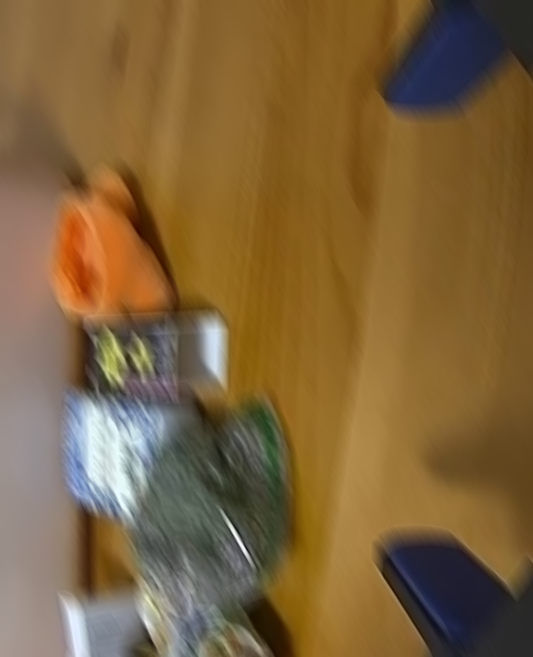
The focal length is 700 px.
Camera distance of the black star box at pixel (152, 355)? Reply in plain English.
That's 24.0 centimetres.
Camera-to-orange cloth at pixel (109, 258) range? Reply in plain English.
The depth is 25.3 centimetres.
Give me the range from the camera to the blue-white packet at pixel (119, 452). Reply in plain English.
Its depth is about 25.5 centimetres.
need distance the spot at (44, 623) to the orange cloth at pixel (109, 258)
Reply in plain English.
I get 16.1 centimetres.
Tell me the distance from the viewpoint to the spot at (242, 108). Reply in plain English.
Around 24.4 centimetres.
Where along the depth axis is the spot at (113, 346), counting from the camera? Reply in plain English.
25.6 centimetres, roughly.
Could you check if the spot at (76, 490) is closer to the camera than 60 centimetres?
yes
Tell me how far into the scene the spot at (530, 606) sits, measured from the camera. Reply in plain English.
Around 6.9 centimetres.
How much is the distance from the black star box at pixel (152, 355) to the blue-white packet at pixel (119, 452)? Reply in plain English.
It comes to 4.2 centimetres.
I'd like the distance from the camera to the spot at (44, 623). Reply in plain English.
The camera is 27.9 centimetres from the spot at (44, 623).
